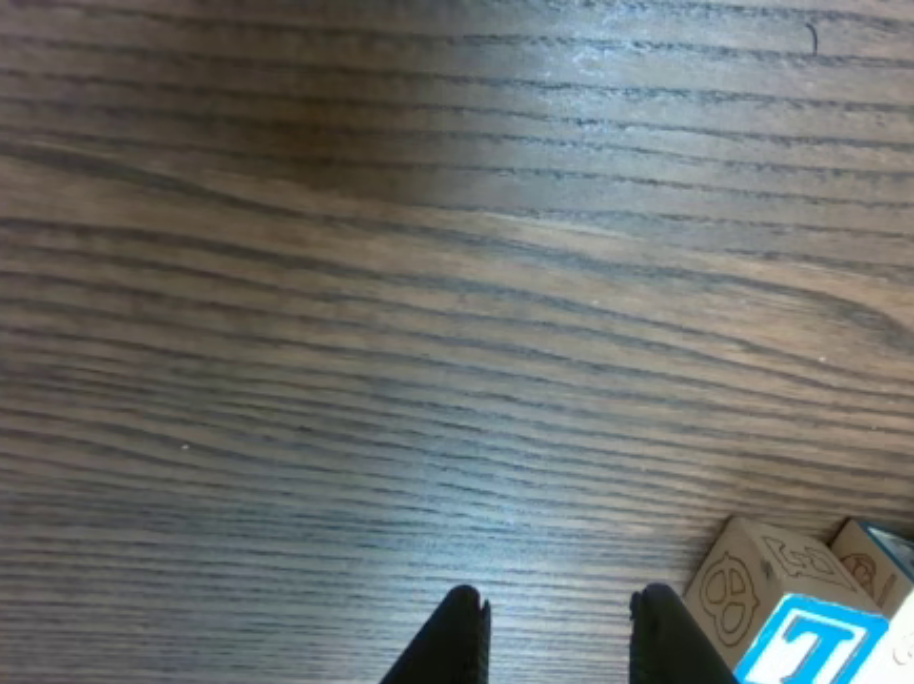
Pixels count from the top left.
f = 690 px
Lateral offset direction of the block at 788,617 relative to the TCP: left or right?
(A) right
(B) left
A
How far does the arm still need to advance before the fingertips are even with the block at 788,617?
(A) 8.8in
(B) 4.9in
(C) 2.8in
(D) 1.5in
D
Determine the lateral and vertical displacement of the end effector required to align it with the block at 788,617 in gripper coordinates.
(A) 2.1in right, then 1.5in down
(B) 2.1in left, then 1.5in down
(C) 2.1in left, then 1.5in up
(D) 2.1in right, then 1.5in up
A
